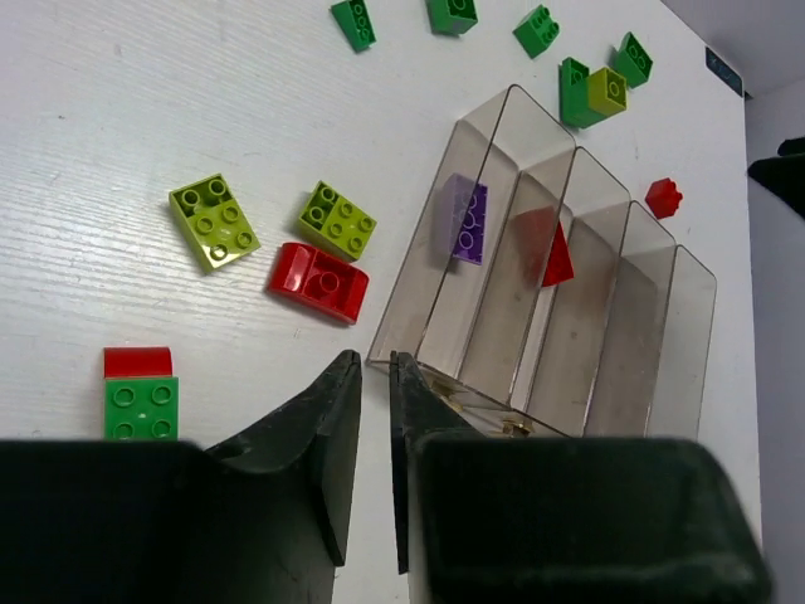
Relative to the gripper, how far over to the left or right is the green brick near 210,219? -> left: 9.6 centimetres
How far are the tips of the gripper jaws from the small dark green lego near 537,30? -> 42.7 centimetres
Would the hand remain short of the green brick near 210,219 following a 8.6 centimetres forward move along its axis? True or false? -> true
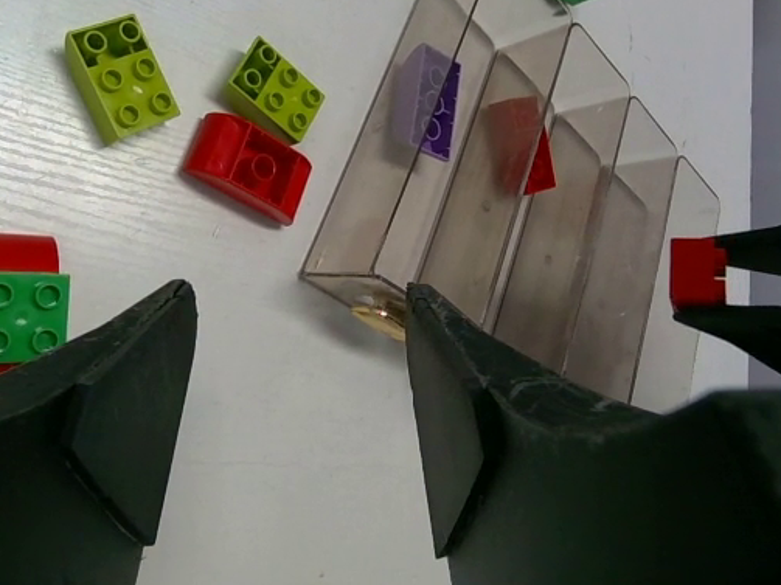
Relative to the gripper, how far over to the left or right is the green brick near 117,73? -> left: 8.1 centimetres
How far are the tips of the gripper jaws from the purple lego near 423,112? -> 22.7 centimetres
Would the hand remain short of the green brick near 117,73 following a 17 centimetres forward move along its axis? True or false? -> false
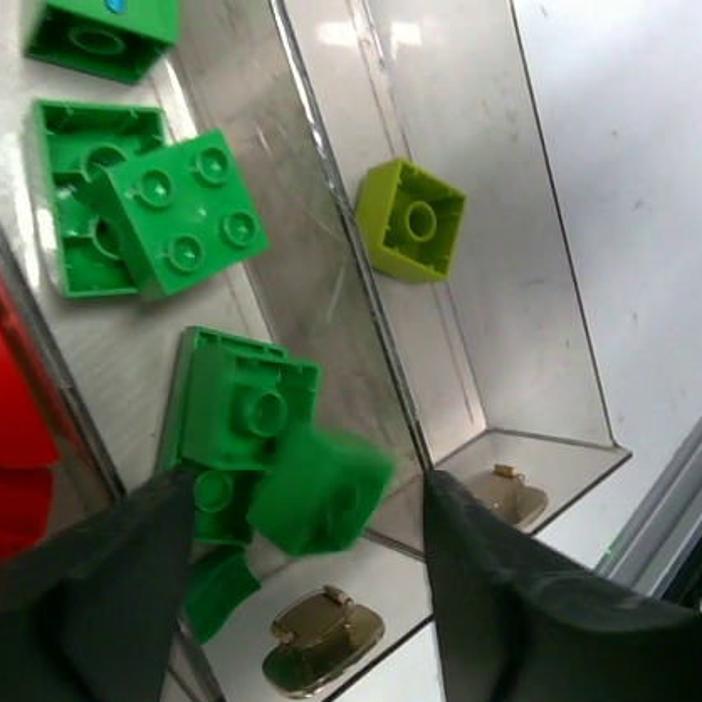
Relative to the gripper, how far over to the left or right is the green brick near 113,41? -> left: 5.1 centimetres
Would the hand remain short of the green brick near 113,41 following a 5.7 centimetres forward move along its axis? True or false? -> true
